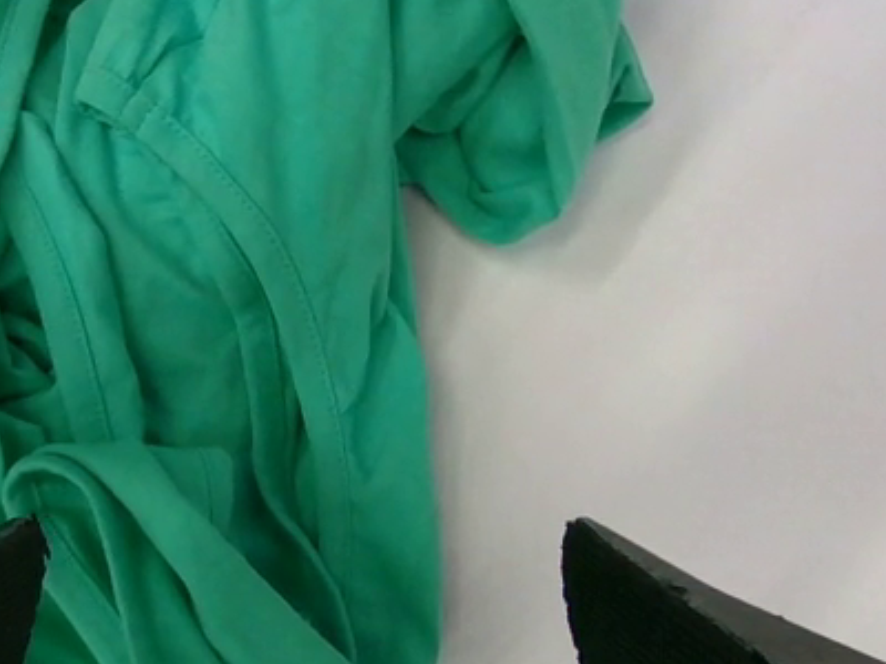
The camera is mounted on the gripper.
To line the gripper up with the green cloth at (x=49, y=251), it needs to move 7 centimetres to the left.
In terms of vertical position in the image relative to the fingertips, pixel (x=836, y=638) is further down.
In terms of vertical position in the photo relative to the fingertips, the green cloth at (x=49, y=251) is further up.
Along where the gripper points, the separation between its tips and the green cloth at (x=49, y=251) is 10 centimetres.
